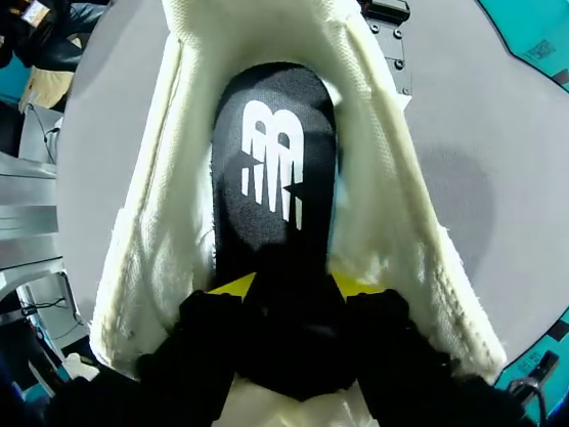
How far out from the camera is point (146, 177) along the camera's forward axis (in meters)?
0.051

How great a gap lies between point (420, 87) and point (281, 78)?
0.105 meters

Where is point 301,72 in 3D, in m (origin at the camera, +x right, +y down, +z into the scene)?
(0.008, -0.068, 0.089)

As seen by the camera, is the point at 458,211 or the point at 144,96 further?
the point at 144,96

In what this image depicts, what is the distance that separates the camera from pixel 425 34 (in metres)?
0.106

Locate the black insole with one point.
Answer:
(270,155)

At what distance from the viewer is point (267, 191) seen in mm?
104

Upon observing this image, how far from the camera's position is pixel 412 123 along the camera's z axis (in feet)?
0.386

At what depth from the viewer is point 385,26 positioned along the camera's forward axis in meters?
0.074

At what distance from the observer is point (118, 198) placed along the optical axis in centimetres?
15.8

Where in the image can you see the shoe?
(163,216)

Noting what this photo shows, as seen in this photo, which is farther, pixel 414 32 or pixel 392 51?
pixel 414 32

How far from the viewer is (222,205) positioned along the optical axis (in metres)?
0.105

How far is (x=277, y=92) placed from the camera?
3.56 inches

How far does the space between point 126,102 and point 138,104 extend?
0.023 m

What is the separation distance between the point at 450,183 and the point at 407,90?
0.253ft

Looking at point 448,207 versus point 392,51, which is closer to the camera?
point 392,51

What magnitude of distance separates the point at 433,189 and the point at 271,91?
0.385ft

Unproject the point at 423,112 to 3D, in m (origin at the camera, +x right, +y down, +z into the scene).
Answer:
(0.096, -0.068, 0.115)
